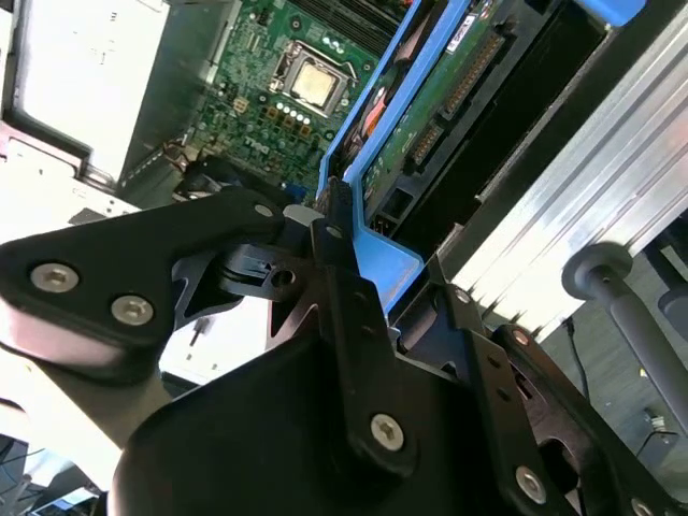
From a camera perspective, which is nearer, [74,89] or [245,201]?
[245,201]

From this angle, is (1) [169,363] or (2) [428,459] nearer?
(2) [428,459]

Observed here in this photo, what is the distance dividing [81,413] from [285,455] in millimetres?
31

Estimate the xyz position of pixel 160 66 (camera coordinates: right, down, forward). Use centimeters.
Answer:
(-12.3, -12.8, 28.6)

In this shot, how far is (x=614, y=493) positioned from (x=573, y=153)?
0.448m

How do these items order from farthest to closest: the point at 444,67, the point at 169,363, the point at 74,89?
1. the point at 169,363
2. the point at 74,89
3. the point at 444,67

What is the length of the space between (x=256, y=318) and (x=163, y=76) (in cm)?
35.2

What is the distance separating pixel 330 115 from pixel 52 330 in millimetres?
392

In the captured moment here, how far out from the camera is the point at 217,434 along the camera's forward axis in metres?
0.060

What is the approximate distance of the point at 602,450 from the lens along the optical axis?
8.9cm

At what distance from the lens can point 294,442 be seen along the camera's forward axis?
0.064 m

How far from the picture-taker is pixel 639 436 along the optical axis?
195.5 centimetres

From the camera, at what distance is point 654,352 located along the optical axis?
445mm

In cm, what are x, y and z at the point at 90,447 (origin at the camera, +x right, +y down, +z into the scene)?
(-3.8, 2.9, 6.3)

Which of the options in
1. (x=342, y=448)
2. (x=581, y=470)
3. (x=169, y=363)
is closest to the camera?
(x=342, y=448)

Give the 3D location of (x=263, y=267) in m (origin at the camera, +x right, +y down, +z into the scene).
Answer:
(-0.019, 0.003, 0.105)

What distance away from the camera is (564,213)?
1.602 ft

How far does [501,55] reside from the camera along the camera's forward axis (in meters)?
0.113

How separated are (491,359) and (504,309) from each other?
1.636 feet

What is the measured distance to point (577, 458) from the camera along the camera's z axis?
0.306 feet

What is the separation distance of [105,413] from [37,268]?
0.025 metres

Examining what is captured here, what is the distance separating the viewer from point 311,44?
0.391 m

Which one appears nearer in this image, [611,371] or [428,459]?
[428,459]
